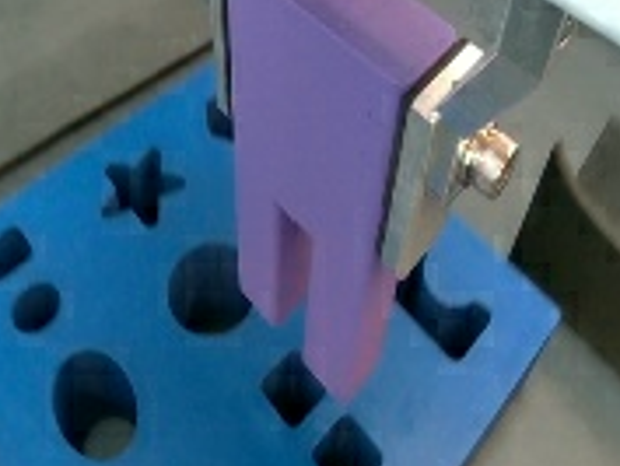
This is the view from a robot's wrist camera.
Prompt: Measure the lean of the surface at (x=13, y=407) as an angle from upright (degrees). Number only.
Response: 89

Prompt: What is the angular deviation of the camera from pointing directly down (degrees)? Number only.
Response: 42

